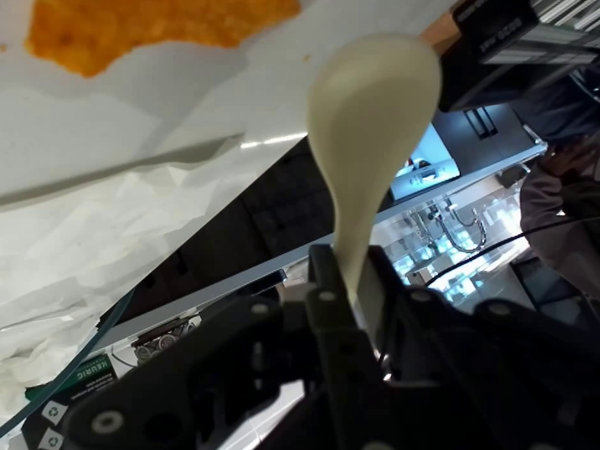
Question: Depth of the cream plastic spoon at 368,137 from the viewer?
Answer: 14.6 cm.

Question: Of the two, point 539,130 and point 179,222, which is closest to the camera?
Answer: Point 179,222.

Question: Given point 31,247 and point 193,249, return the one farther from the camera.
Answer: Point 193,249.

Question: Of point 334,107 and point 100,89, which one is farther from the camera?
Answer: Point 334,107.

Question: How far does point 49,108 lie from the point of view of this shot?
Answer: 11.1 cm.

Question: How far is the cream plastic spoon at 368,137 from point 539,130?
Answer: 141.9 cm.

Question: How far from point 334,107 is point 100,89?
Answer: 6.5 cm.

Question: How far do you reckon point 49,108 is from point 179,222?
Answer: 15.5 cm.

